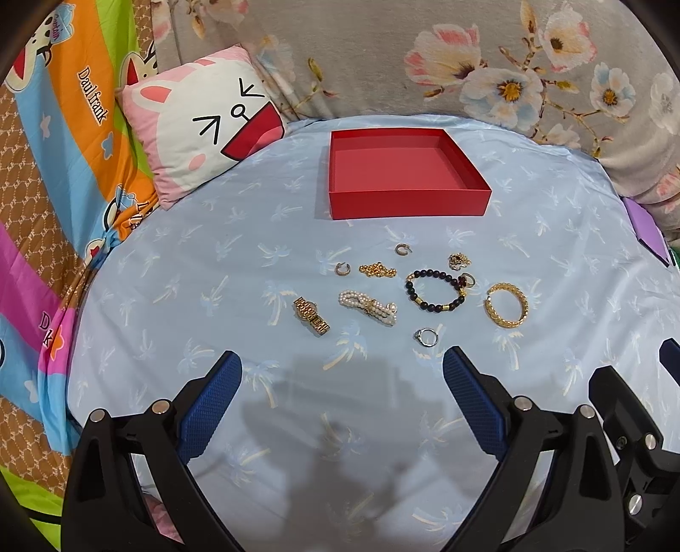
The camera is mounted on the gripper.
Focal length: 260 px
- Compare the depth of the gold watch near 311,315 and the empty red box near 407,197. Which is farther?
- The empty red box
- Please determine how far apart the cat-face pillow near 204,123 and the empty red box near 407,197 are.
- About 43.9 cm
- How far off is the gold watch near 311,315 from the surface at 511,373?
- About 22.0 cm
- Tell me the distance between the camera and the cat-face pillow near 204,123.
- About 42.4 cm
